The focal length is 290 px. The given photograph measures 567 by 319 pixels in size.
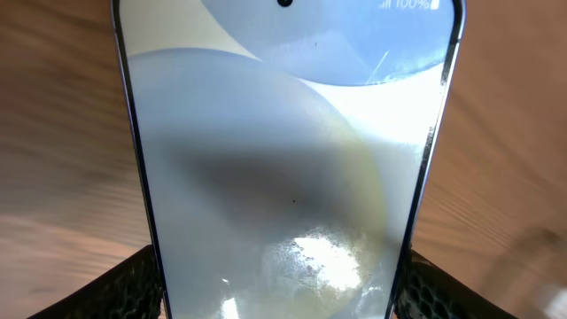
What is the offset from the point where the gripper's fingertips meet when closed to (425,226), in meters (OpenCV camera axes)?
(0.143, 0.033, 0.193)

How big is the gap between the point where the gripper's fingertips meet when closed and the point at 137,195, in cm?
12.0

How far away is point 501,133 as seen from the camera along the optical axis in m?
0.272

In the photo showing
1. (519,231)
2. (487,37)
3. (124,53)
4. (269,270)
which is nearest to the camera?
(124,53)

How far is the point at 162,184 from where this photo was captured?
3.10 inches

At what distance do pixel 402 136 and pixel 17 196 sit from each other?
19.2 centimetres

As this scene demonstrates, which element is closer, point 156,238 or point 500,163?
point 156,238

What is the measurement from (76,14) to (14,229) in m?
0.121

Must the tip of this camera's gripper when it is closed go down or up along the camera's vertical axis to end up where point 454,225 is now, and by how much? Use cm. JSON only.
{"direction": "down", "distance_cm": 3.6}

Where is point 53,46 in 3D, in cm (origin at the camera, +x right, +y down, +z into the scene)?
(-10.8, -5.3, 13.3)

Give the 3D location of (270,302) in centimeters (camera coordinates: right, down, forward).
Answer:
(-0.5, 4.7, 9.4)

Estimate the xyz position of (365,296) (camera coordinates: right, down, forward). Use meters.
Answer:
(0.026, 0.044, 0.092)

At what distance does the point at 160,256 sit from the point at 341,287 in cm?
5.6

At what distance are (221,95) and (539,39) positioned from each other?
11.81 inches

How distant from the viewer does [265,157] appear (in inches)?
3.00

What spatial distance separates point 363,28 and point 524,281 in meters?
0.549

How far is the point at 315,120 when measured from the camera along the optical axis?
2.85 inches

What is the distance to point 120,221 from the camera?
178 mm

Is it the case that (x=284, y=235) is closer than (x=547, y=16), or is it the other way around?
(x=284, y=235)

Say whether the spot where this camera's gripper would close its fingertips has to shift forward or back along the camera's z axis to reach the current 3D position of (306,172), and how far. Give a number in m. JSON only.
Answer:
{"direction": "back", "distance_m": 0.018}

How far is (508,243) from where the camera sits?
36.4cm

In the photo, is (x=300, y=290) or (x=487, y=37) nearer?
(x=300, y=290)

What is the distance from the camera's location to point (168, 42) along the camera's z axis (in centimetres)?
6.6

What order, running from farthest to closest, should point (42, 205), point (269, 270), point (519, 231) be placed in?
point (519, 231) → point (42, 205) → point (269, 270)

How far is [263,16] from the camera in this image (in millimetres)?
64

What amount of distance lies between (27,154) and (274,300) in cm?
14.8

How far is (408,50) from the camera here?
0.066 m
